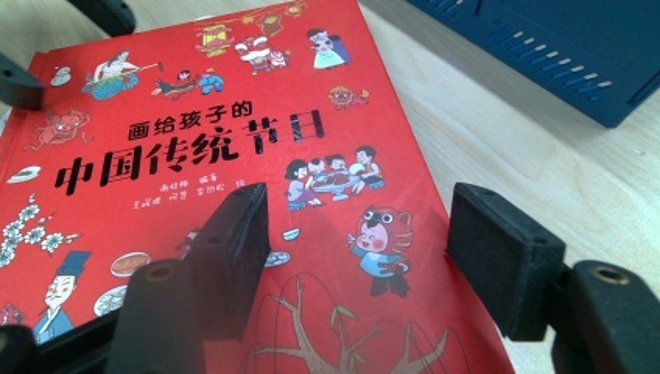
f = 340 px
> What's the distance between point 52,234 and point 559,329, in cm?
It's about 13.7 centimetres.
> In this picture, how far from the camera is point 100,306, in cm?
Roughly 9.1 centimetres.
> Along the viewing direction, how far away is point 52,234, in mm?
Point 52,234 sits about 105 millimetres away.
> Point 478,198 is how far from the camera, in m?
Roughly 0.085 metres.
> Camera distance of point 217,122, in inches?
5.4 inches or so.
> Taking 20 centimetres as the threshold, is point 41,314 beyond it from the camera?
nope
